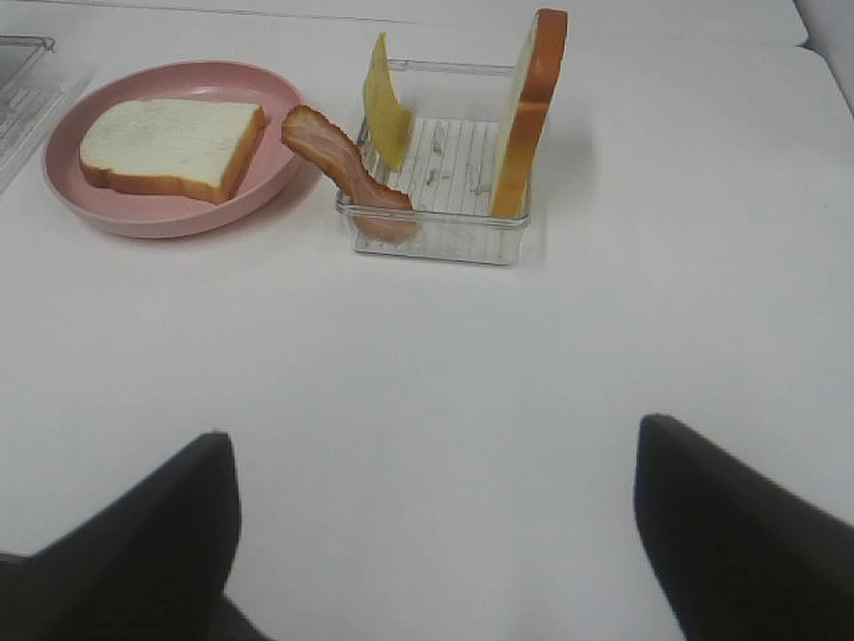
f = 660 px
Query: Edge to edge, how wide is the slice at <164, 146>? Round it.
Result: Somewhere near 13 centimetres.
